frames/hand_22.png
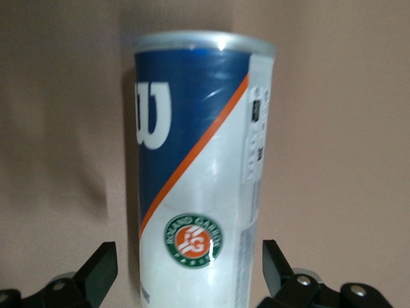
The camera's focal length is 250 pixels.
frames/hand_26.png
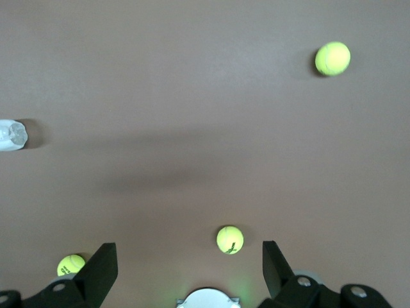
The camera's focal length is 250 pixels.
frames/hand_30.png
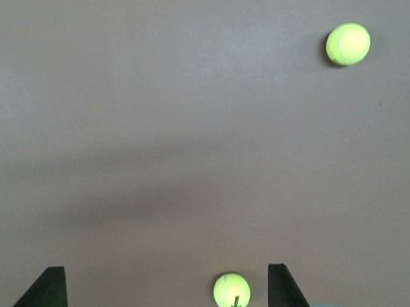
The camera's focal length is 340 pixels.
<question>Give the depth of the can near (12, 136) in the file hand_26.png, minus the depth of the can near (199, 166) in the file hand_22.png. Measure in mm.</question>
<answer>448 mm.</answer>
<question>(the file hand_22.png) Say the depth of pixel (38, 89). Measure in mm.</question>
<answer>149 mm.</answer>
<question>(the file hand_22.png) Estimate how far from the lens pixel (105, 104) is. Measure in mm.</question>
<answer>161 mm.</answer>
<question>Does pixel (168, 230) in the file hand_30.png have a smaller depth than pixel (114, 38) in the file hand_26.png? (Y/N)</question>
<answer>N.</answer>
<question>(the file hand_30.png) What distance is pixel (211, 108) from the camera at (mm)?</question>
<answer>622 mm.</answer>
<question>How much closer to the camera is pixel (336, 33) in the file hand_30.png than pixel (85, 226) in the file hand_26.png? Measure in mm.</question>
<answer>121 mm.</answer>
